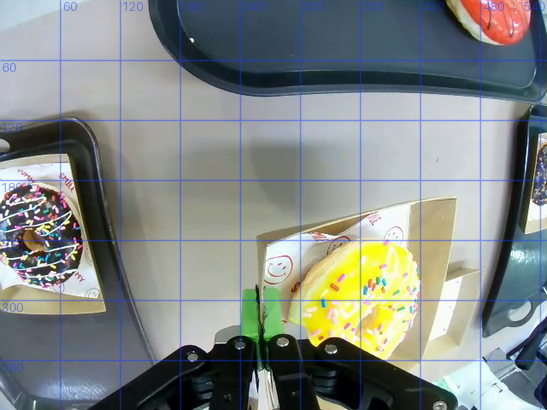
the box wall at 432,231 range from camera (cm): 18.5
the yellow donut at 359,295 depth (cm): 15.7
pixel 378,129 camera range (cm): 29.0
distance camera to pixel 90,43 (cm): 21.1
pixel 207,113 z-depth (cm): 25.3
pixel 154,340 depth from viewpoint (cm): 31.2
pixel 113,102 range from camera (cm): 23.3
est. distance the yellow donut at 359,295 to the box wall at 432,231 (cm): 7.3
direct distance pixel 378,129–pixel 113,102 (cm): 25.0
